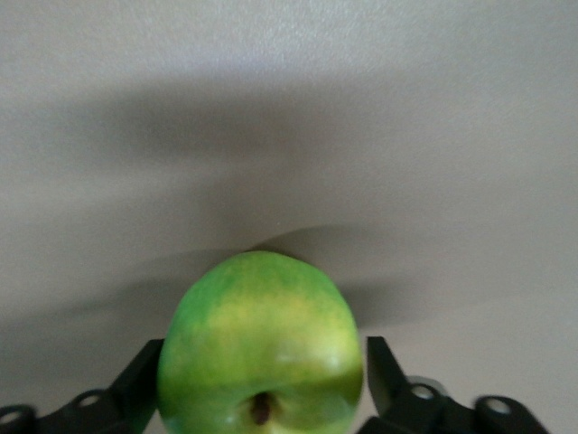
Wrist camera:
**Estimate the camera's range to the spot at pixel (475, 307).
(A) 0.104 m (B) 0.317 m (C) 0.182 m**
(C) 0.182 m

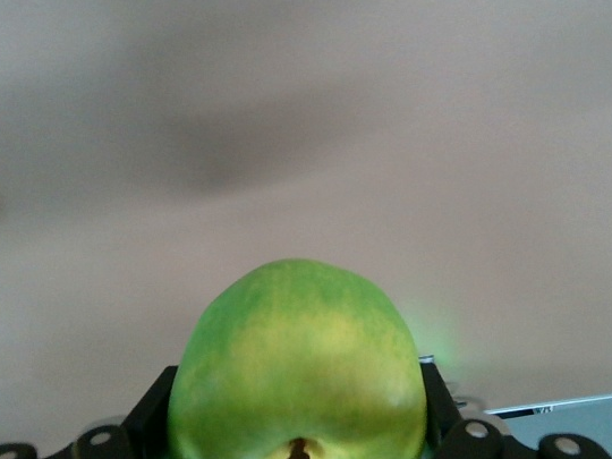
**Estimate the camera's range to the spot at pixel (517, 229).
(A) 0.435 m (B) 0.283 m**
(A) 0.435 m

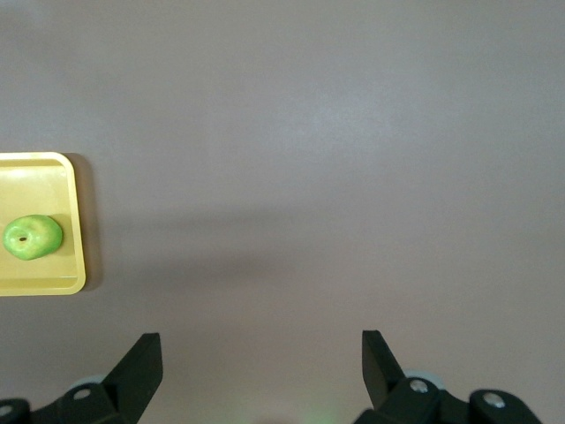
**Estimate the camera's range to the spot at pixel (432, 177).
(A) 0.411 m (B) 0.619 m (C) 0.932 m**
(B) 0.619 m

